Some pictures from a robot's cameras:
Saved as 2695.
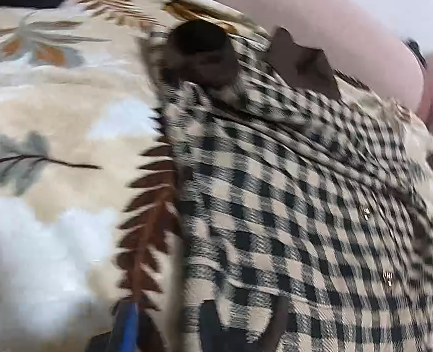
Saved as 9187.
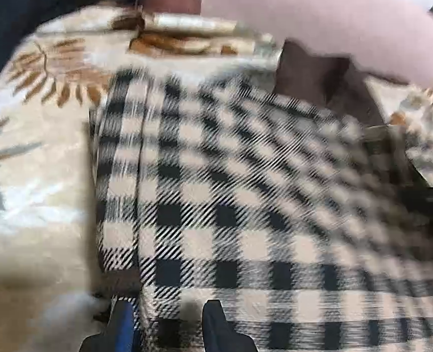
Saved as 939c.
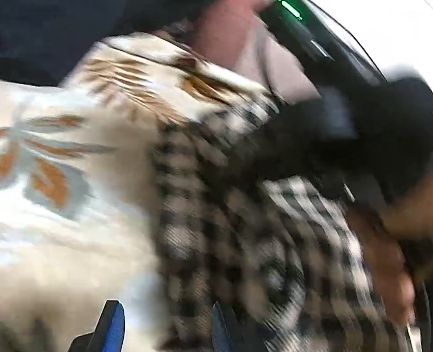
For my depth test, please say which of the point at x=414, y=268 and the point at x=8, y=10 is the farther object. the point at x=8, y=10
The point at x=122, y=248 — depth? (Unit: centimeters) ~21.0 cm
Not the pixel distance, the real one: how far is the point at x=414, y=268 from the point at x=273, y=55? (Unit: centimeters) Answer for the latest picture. ~51.1 cm
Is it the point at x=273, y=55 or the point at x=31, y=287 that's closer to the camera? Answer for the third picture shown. the point at x=31, y=287
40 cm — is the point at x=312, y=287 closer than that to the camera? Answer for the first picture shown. yes
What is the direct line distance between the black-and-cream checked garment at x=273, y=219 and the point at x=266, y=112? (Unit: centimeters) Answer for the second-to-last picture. ~12.4 cm
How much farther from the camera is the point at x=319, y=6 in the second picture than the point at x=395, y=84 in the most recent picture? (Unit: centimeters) 35.9 cm
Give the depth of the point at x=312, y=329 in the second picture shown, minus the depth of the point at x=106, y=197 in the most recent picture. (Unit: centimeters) -11.2 cm
